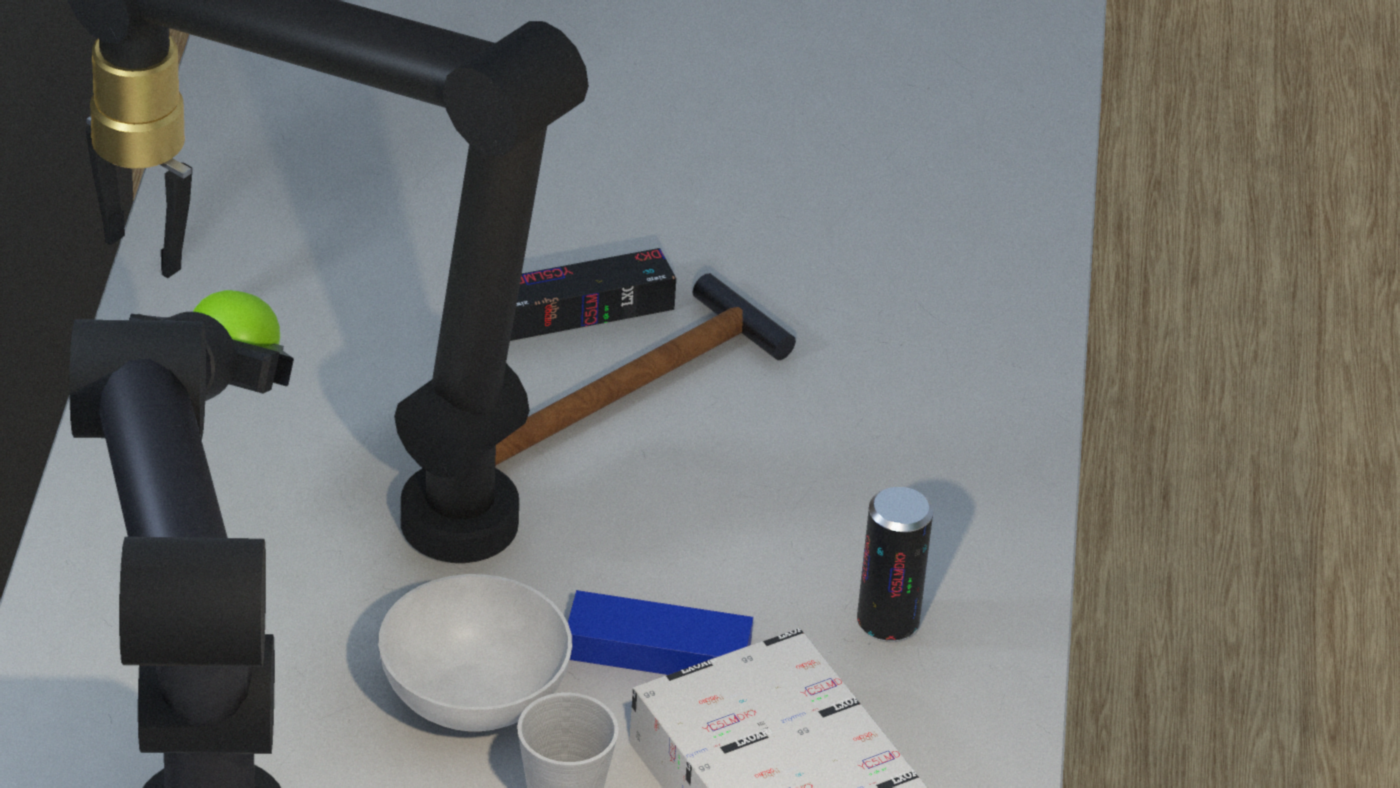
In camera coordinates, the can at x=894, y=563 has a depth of three hundred forty-eight centimetres.
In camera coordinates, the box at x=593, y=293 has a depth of three hundred eighty centimetres.
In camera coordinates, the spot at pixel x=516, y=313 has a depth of three hundred seventy-nine centimetres.
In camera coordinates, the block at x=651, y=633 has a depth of three hundred forty-nine centimetres.
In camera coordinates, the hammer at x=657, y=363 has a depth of three hundred seventy-six centimetres.
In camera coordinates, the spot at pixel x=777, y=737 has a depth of three hundred thirty-six centimetres.
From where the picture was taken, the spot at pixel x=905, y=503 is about three hundred forty-seven centimetres away.
